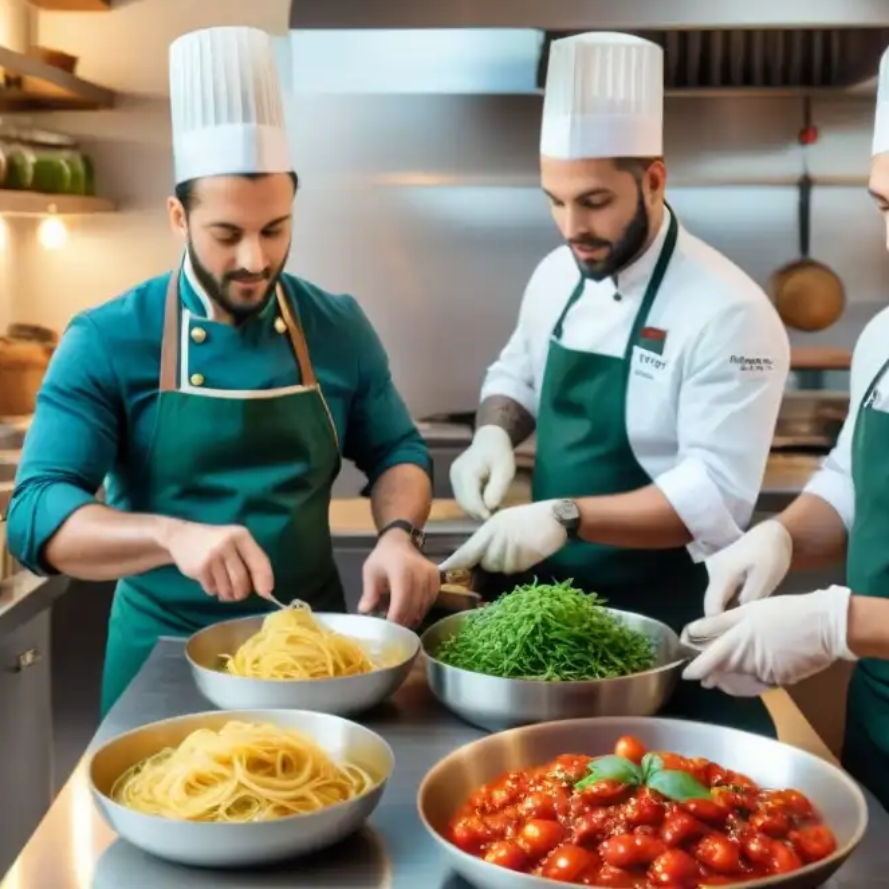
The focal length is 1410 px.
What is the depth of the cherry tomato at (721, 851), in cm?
133.2
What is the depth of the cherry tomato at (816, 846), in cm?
139.5
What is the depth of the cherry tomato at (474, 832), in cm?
141.7
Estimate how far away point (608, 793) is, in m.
1.431
